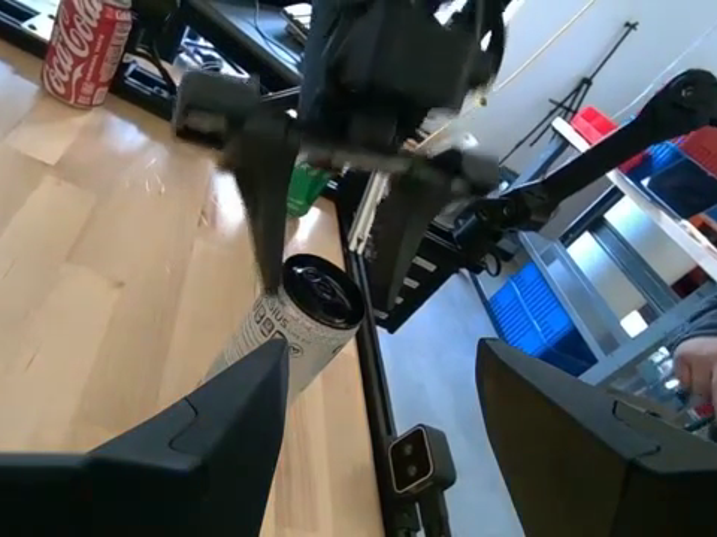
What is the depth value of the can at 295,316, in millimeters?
246
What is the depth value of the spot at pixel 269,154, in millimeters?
228
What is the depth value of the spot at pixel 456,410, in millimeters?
2045
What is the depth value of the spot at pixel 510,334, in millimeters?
2766
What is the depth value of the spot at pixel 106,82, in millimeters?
528
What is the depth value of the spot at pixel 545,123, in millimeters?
3778
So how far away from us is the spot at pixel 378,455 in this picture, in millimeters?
416
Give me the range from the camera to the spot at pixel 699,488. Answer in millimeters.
49
